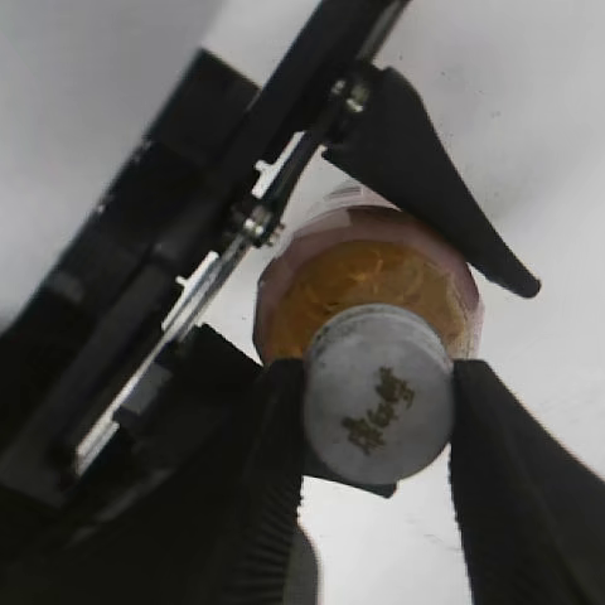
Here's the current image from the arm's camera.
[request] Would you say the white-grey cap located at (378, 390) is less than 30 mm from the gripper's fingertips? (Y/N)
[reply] Y
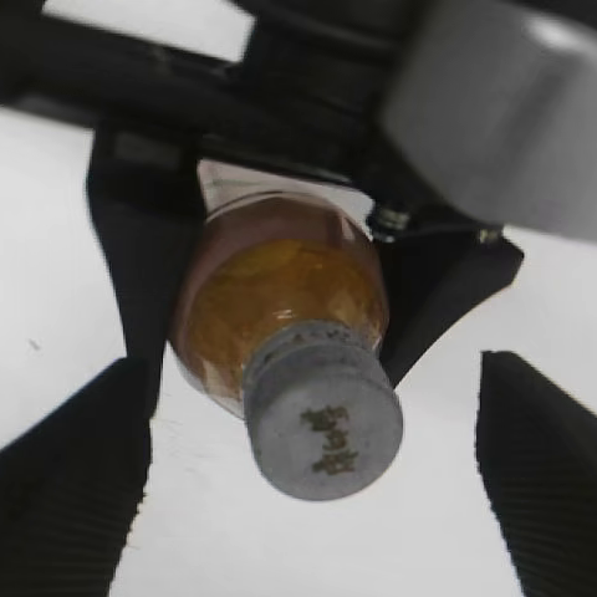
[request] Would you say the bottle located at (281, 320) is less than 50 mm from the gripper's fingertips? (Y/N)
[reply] Y
